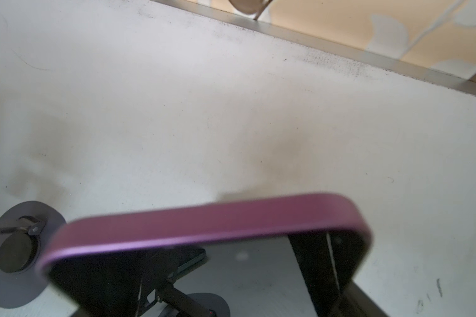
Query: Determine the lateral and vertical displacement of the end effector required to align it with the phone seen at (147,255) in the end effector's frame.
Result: 1.5cm left, 5.1cm up
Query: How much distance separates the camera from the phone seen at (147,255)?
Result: 4.2cm
